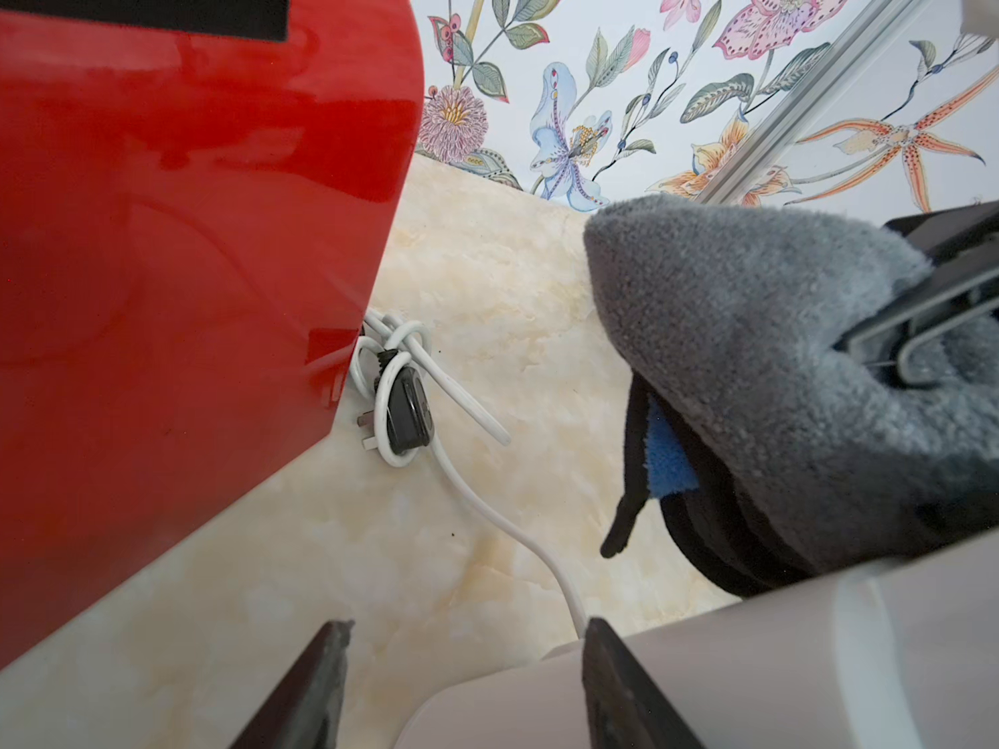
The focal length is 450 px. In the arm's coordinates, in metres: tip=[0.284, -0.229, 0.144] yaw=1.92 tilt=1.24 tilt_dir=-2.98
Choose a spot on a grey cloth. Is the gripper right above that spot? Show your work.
Grey cloth: pixel (769, 335)
Going straight down, the gripper lands at: (314, 729)
Error right in the picture ≈ 0.035 m
Error up in the picture ≈ 0.044 m
Picture right, in the arm's axes = (cos(yaw), sin(yaw)) = (cos(1.92), sin(1.92)) = (-0.342, 0.940)
Picture up, in the arm's axes = (-sin(yaw), cos(yaw)) = (-0.940, -0.342)
Move = error right × picture right + error up × picture up = 0.035 × (-0.342, 0.940) + 0.044 × (-0.940, -0.342) = (-0.053, 0.018) m
New position = tip + move = (0.284, -0.229) + (-0.053, 0.018) = (0.231, -0.211) m
Length of the move = √((-0.053)² + 0.018²) = 0.056 m
Lined up (within 0.02 m)? 0.056 ≥ 0.02, so no
